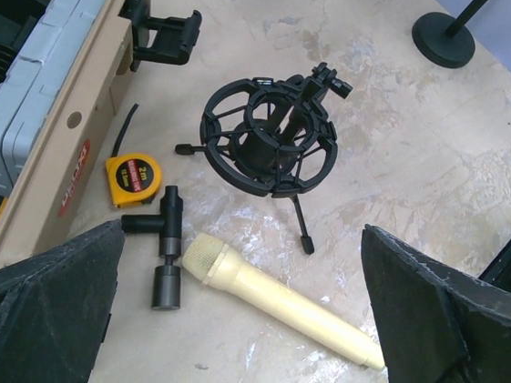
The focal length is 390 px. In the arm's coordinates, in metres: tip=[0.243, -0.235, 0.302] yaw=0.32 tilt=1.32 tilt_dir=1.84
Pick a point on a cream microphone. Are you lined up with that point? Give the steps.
Cream microphone: at (213, 262)
Where the gripper would land if lowered straight down: (199, 317)
Error right in the picture ~ 0.009 m
Error up in the picture ~ 0.046 m
Picture right, in the arm's axes = (cos(yaw), sin(yaw)) = (cos(0.32), sin(0.32)) = (0.949, 0.315)
Picture up, in the arm's axes = (-sin(yaw), cos(yaw)) = (-0.315, 0.949)
Move = error right * picture right + error up * picture up = 0.009 * (0.949, 0.315) + 0.046 * (-0.315, 0.949) = (-0.006, 0.046) m
New position = tip + move = (0.243, -0.235) + (-0.006, 0.046) = (0.237, -0.189) m
Distance to move = sqrt((-0.006)**2 + 0.046**2) = 0.046 m
Lined up (within 0.02 m)? 0.046 >= 0.02, so no
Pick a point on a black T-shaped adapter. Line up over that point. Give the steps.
Black T-shaped adapter: at (162, 224)
Where the gripper would land if lowered straight down: (199, 317)
Error right in the picture ~ -0.045 m
Error up in the picture ~ 0.089 m
Picture right, in the arm's axes = (cos(yaw), sin(yaw)) = (cos(0.32), sin(0.32)) = (0.949, 0.315)
Picture up, in the arm's axes = (-sin(yaw), cos(yaw)) = (-0.315, 0.949)
Move = error right * picture right + error up * picture up = -0.045 * (0.949, 0.315) + 0.089 * (-0.315, 0.949) = (-0.071, 0.070) m
New position = tip + move = (0.243, -0.235) + (-0.071, 0.070) = (0.172, -0.165) m
Distance to move = sqrt((-0.071)**2 + 0.070**2) = 0.100 m
Lined up before the move (within 0.02 m)? 0.100 >= 0.02, so no
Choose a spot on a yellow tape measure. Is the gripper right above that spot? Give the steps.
Yellow tape measure: at (133, 168)
Where the gripper would land if lowered straight down: (199, 317)
Error right in the picture ~ -0.084 m
Error up in the picture ~ 0.148 m
Picture right, in the arm's axes = (cos(yaw), sin(yaw)) = (cos(0.32), sin(0.32)) = (0.949, 0.315)
Picture up, in the arm's axes = (-sin(yaw), cos(yaw)) = (-0.315, 0.949)
Move = error right * picture right + error up * picture up = -0.084 * (0.949, 0.315) + 0.148 * (-0.315, 0.949) = (-0.126, 0.114) m
New position = tip + move = (0.243, -0.235) + (-0.126, 0.114) = (0.117, -0.121) m
Distance to move = sqrt((-0.126)**2 + 0.114**2) = 0.170 m
Lined up (within 0.02 m)? 0.170 >= 0.02, so no
